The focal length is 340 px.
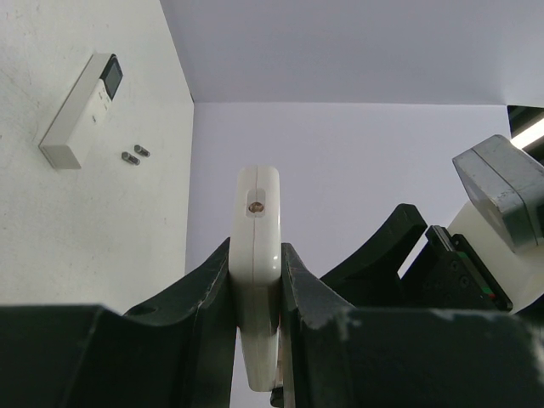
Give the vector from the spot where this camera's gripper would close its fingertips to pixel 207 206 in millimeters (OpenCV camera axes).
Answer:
(-158, -19, 723)

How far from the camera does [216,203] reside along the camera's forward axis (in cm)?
87.7

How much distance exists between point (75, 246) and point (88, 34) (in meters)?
0.227

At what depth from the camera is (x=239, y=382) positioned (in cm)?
7.4

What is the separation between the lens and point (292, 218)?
0.868 metres

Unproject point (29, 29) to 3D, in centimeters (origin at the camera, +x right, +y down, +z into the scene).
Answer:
(-19.3, -14.3, 26.5)

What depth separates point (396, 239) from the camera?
0.198 metres

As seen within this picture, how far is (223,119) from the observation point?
955 millimetres

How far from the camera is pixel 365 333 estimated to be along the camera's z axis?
3.2 cm

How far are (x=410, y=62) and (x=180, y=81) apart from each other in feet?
1.818

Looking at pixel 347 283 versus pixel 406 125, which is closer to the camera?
pixel 347 283

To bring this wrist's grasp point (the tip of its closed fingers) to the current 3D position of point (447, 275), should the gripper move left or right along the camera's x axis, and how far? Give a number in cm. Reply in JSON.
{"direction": "right", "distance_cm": 10.0}

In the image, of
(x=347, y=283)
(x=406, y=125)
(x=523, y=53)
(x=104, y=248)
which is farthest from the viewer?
(x=406, y=125)

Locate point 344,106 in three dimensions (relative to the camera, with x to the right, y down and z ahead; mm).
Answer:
(215, -292, 964)

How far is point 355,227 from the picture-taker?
33.94 inches

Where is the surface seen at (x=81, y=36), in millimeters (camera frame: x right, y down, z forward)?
(-196, -178, 341)

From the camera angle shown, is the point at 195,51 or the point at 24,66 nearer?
the point at 24,66

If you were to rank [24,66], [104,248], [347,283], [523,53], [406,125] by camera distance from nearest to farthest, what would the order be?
1. [347,283]
2. [24,66]
3. [104,248]
4. [523,53]
5. [406,125]

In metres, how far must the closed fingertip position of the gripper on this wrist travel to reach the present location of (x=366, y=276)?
0.095

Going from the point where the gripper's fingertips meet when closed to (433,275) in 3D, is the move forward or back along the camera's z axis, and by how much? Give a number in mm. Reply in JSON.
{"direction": "forward", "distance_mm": 39}

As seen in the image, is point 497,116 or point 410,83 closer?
point 410,83

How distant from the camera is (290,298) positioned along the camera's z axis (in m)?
0.082

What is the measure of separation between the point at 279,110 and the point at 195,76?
248mm

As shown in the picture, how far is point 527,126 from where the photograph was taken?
203.5 centimetres

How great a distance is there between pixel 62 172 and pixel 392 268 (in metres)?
0.296

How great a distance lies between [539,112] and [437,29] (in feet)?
5.744

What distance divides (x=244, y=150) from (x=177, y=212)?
11.51 inches
